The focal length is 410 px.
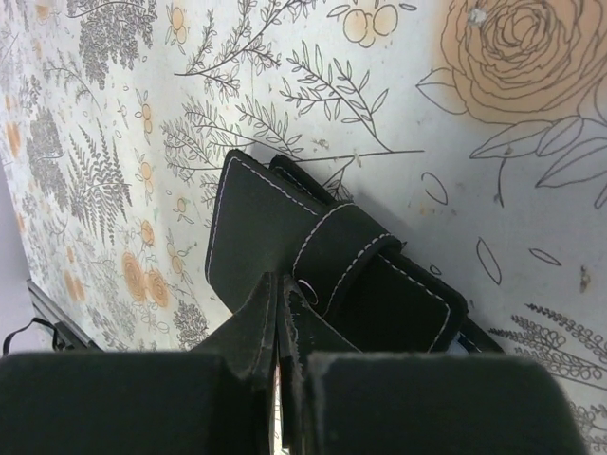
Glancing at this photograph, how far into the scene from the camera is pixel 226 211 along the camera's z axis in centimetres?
16.1

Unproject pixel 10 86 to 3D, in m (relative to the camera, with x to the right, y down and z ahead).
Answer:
(-0.337, -0.162, 0.452)

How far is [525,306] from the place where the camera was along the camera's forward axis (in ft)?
0.357

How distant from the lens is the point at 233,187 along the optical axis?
15.6 cm

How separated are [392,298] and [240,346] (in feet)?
0.179

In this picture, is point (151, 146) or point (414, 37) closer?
point (414, 37)

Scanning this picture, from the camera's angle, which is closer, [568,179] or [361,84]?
[568,179]

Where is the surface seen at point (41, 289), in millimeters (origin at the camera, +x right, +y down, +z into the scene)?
(-406, 96, 609)

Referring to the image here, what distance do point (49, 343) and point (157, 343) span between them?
17.40 inches

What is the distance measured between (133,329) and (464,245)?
0.298 metres

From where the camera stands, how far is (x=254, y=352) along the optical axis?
0.077 metres

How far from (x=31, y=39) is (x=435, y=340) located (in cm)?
41.9

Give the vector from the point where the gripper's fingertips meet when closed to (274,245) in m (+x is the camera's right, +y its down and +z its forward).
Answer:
(-0.002, -0.013, 0.000)

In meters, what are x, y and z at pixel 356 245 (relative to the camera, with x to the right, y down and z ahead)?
(0.015, 0.005, 0.123)

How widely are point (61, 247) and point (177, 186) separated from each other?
1.015 feet

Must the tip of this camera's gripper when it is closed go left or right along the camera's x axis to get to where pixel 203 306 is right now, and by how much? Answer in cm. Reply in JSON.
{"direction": "left", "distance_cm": 5.0}

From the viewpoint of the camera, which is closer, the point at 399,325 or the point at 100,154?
the point at 399,325

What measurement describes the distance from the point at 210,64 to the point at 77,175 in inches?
9.17

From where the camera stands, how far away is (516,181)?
0.340 ft

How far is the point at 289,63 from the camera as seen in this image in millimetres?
147

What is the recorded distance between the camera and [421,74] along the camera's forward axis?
0.375 ft

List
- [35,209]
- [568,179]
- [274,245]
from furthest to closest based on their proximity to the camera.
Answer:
[35,209]
[274,245]
[568,179]

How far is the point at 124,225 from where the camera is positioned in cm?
29.5

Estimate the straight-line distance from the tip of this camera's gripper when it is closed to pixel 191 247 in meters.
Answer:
0.099

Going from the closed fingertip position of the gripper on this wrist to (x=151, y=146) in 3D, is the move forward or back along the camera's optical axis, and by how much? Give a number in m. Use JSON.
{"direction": "forward", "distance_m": 0.088}

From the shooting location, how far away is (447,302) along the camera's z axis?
0.365ft

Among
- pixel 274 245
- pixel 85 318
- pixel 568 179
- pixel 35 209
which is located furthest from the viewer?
pixel 35 209
